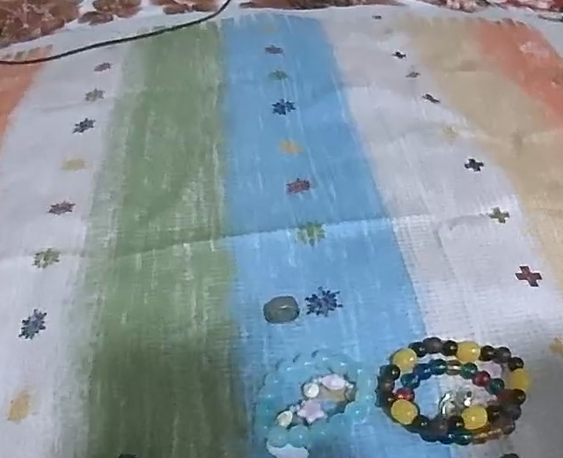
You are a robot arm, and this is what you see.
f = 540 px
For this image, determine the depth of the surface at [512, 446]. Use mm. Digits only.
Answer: 258
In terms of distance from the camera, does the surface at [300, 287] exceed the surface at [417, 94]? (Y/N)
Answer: N.
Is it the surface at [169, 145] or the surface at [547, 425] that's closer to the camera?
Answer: surface at [547, 425]
